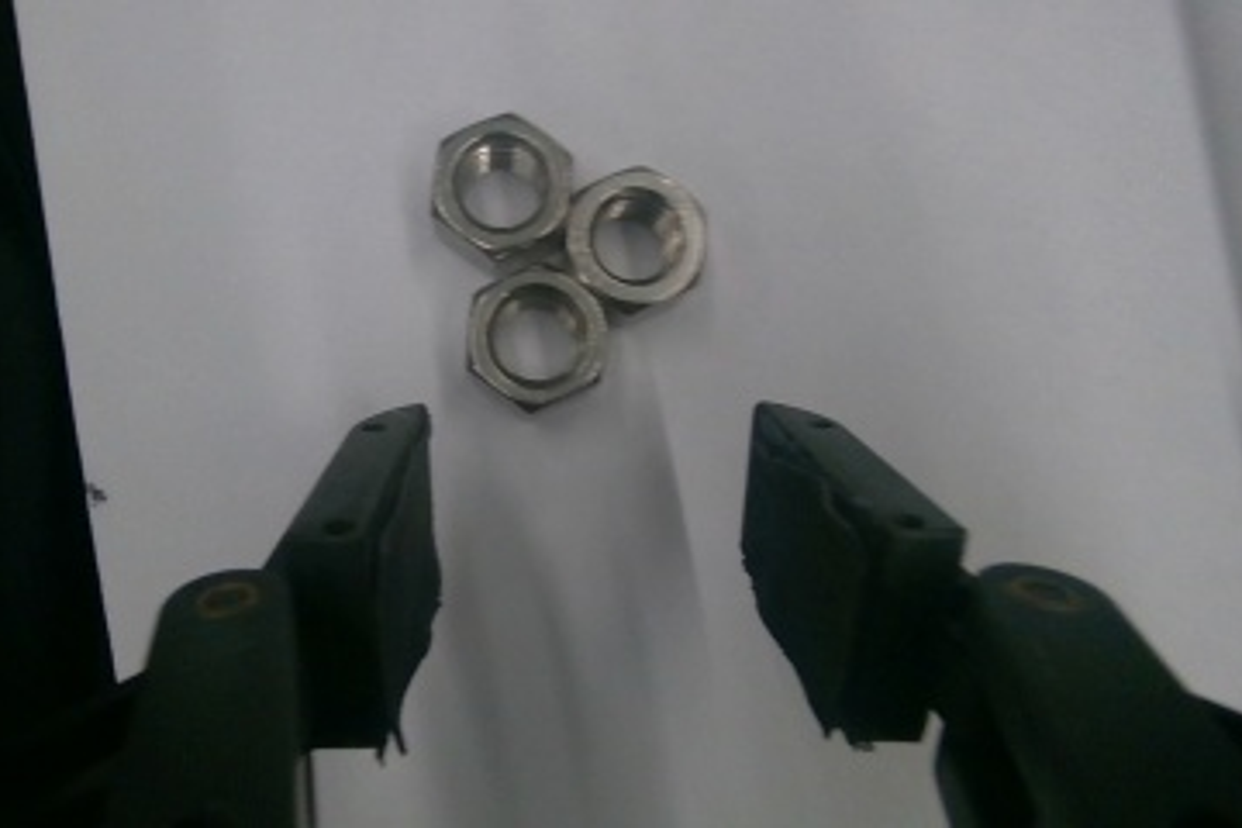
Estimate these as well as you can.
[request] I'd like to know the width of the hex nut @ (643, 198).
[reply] 2.2 cm
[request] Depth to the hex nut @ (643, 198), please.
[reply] 12.0 cm
